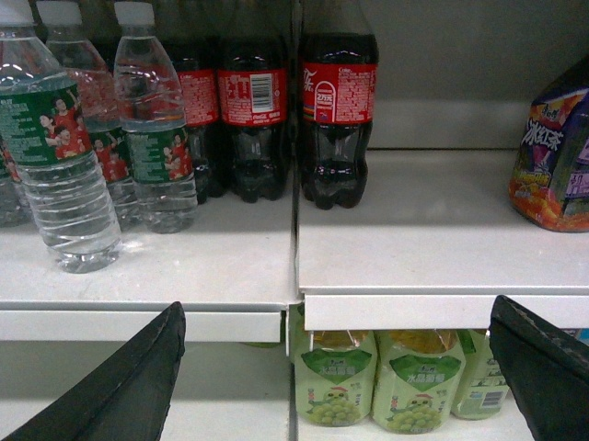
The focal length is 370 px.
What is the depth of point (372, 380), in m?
0.440
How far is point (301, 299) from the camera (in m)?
0.322
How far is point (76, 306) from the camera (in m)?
0.317
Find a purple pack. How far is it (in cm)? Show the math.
Location: (557, 156)
Opposite edges: (548, 86), (548, 230)
Apparent size = 230 − 86 = 144 px
True size ≈ 15.0 cm
Distance from the camera = focal length × true size ÷ apparent size = 370 × 15.0 ÷ 144 = 38.5 cm
